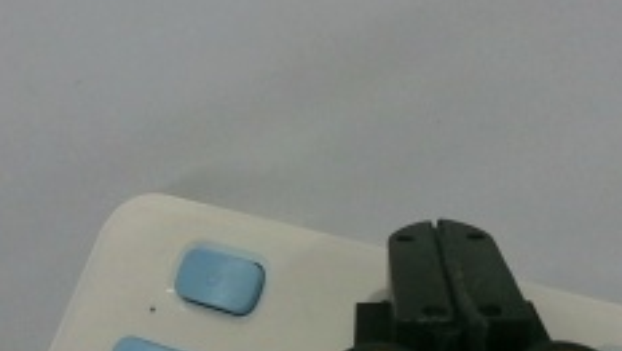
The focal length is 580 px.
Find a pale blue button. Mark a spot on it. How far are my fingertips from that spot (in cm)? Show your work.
Where the fingertips would meet: pixel (438, 269), depth: about 11.4 cm
Pale blue button: pixel (221, 277), depth: about 12.0 cm
Ahead = object depth - fingertip depth = 12.0 - 11.4 = 0.6 cm
Right of the fingertips: about -4.4 cm
Down from the fingertips: about 0.2 cm
Straight-line distance = sqrt(ahead^2 + right^2 + down^2) = sqrt(0.6^2 + (-4.4)^2 + 0.2^2) = 4.4 cm
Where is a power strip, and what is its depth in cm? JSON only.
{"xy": [205, 330], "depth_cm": 11.9}
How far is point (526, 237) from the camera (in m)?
0.147
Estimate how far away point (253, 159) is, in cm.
16.4
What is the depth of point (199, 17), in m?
0.183
